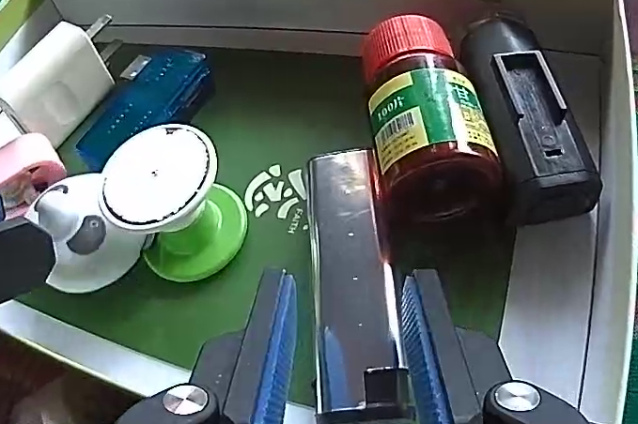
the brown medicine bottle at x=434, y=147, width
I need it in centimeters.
2.9 centimeters
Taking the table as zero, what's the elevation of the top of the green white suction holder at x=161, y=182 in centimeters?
3.4 centimeters
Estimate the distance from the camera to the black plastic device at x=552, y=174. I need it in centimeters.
13.9 centimeters
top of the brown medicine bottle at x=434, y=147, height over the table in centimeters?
3.4 centimeters
